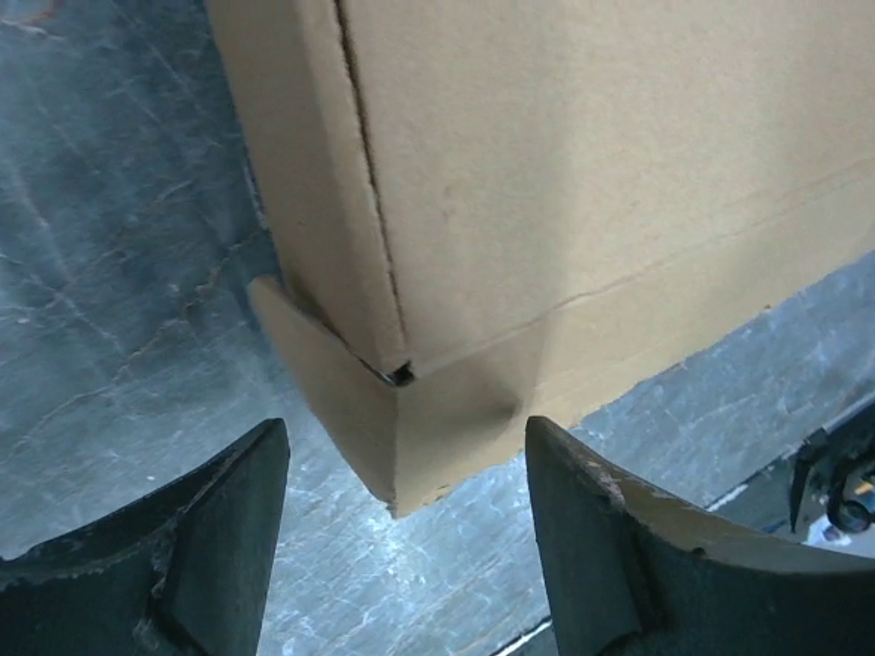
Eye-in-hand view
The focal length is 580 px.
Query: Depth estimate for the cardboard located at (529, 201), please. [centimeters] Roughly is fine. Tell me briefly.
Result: I'd say 10 centimeters.
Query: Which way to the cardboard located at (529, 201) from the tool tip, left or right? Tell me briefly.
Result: Pretty sure it's right.
